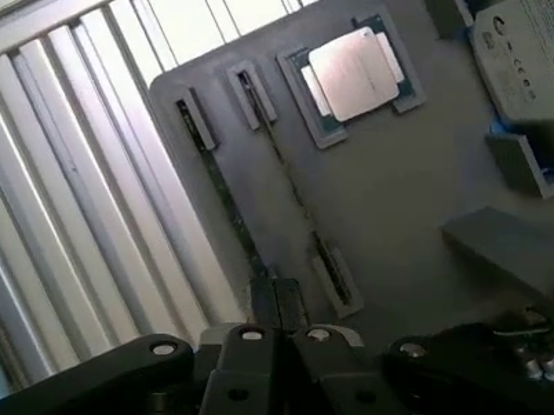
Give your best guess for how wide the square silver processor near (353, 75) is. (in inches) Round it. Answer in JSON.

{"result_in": 2}

